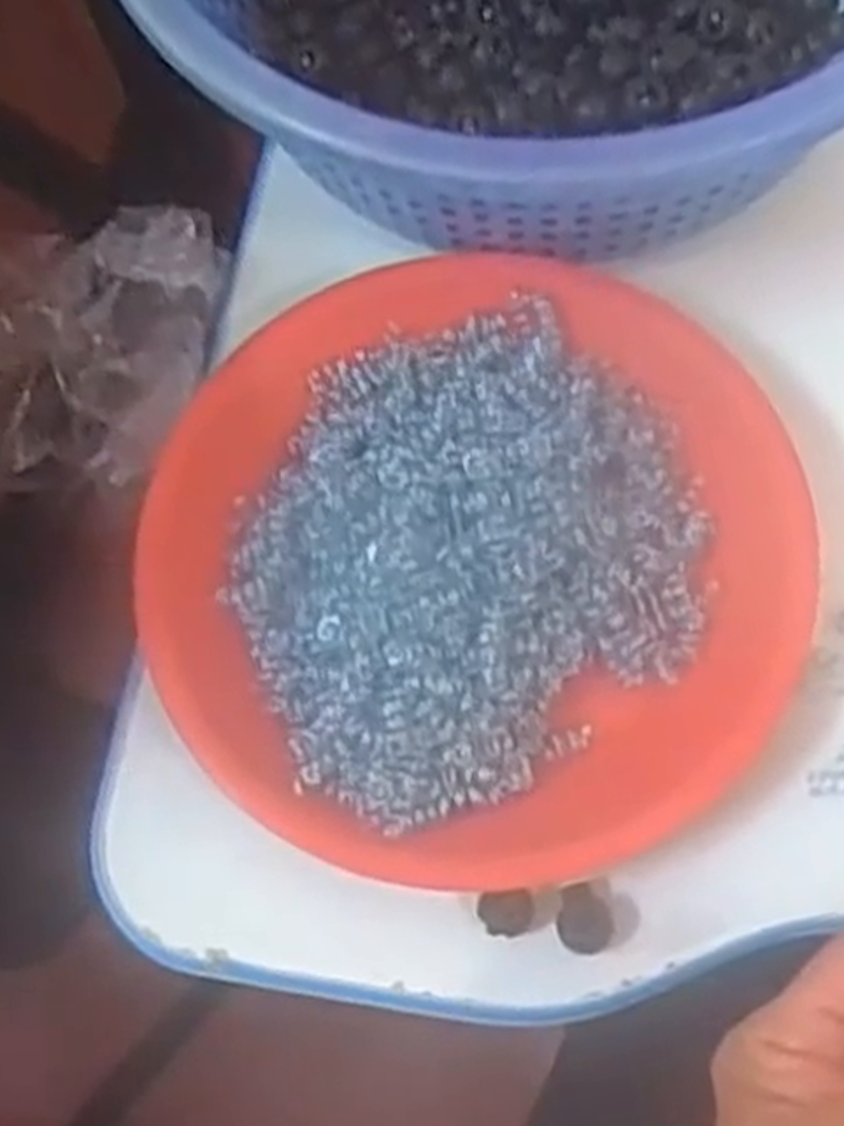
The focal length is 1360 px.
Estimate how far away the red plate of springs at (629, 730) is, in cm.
40.8
